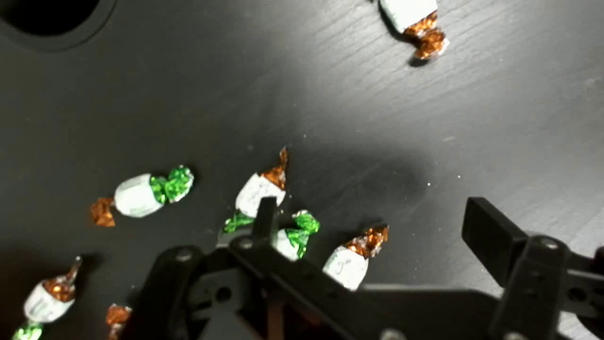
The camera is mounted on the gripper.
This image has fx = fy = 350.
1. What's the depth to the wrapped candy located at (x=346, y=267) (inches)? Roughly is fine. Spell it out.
seven inches
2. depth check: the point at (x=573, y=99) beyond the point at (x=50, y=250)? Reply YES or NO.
NO
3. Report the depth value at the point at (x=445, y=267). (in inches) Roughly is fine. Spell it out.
eight inches
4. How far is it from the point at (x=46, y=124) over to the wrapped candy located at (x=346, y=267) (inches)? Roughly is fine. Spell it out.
seven inches
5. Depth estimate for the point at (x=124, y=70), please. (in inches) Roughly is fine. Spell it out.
eight inches
